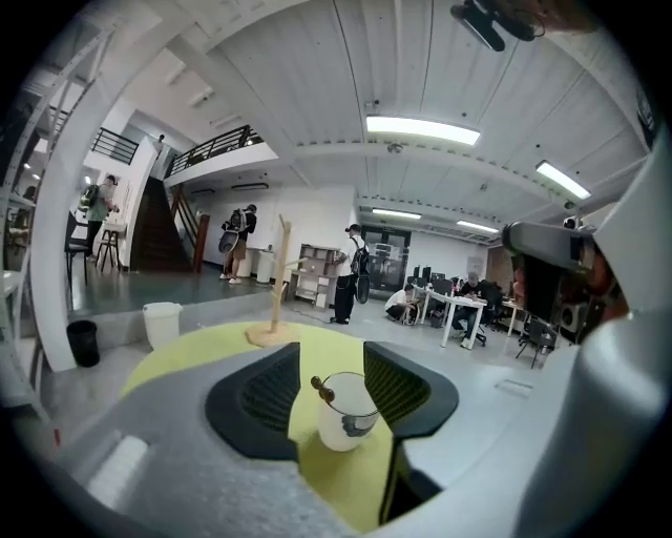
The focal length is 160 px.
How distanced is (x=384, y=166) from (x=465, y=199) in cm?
218.4

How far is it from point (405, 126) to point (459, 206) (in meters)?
3.32

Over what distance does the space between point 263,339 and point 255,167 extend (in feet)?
12.30

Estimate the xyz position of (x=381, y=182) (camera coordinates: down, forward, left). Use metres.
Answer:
(-1.983, 3.333, -1.069)

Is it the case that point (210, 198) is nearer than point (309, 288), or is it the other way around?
point (309, 288)

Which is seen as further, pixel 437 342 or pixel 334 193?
pixel 334 193

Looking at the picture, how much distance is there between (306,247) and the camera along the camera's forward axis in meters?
3.62

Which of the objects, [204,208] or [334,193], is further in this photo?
[204,208]

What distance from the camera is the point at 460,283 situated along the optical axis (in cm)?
348.0

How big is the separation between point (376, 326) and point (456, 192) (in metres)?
3.42

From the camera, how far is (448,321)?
6.969 ft

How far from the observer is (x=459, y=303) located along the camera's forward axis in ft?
6.60

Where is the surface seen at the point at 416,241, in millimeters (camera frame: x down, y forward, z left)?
(-928, 5095, -2792)

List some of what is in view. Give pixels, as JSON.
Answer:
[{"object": "cup", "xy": [345, 415]}]

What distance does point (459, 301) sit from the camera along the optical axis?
6.640 feet

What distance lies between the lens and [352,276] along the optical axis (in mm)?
2544

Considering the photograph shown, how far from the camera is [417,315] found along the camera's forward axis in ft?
10.25

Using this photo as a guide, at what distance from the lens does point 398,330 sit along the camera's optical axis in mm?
2689
